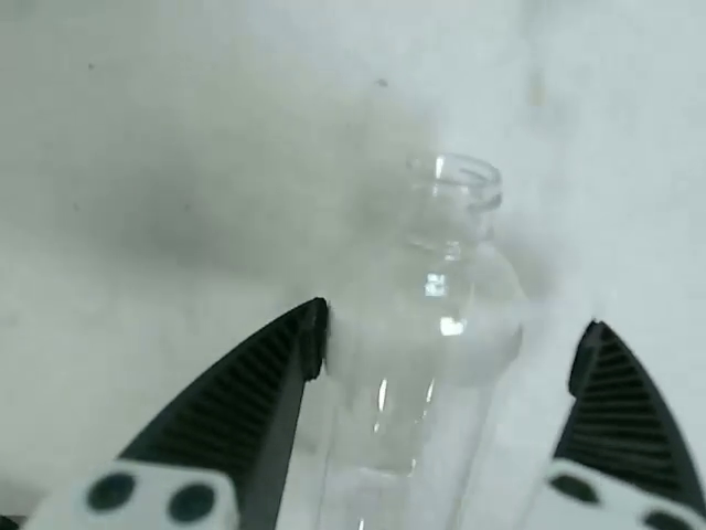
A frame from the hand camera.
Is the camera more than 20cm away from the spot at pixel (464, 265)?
No
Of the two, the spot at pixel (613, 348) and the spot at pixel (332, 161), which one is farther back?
The spot at pixel (332, 161)
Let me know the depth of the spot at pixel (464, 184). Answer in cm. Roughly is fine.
Approx. 13cm
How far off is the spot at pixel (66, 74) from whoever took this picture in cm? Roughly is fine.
Approx. 13cm
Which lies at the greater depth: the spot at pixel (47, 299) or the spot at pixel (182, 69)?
The spot at pixel (47, 299)
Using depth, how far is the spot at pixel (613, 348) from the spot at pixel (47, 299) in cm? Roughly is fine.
Approx. 16cm
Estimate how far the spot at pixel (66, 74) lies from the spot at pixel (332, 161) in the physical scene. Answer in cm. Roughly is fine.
Approx. 7cm
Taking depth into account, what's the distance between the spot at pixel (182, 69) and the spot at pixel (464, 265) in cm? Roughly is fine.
Approx. 9cm
